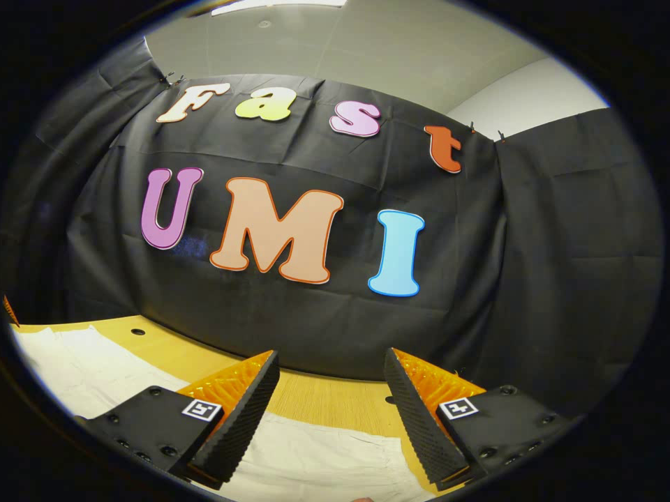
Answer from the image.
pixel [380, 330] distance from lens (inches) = 24.3
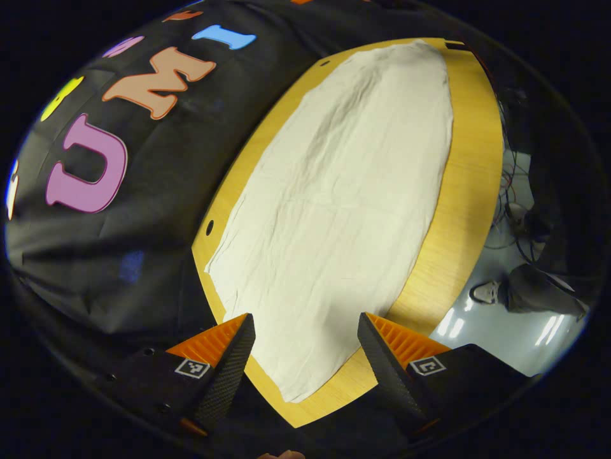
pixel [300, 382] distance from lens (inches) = 6.5
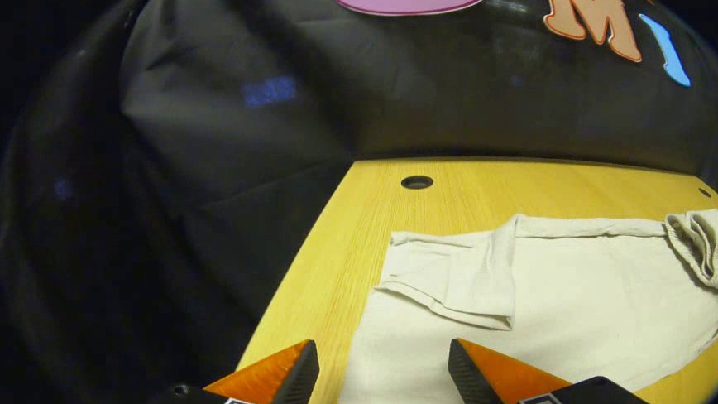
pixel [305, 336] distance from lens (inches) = 7.6
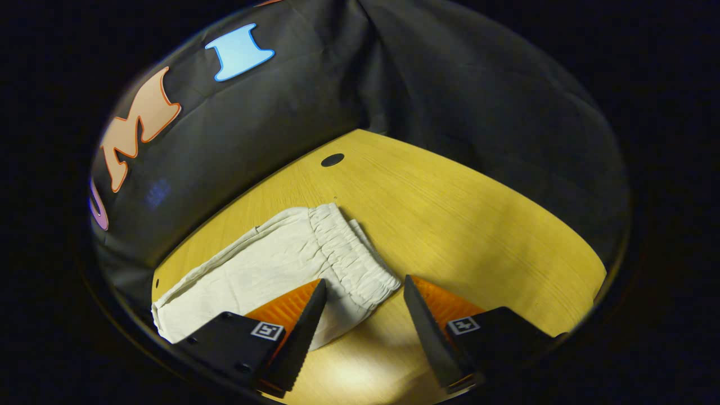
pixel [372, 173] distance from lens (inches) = 11.3
